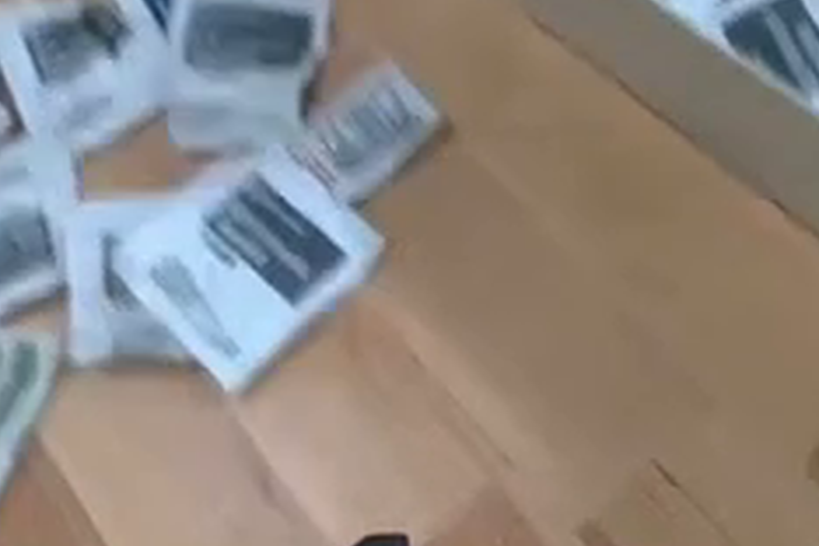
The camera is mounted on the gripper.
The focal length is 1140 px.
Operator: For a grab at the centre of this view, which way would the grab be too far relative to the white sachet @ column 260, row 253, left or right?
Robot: Right.
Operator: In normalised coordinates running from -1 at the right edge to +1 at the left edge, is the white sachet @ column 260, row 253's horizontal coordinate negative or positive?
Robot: Positive.
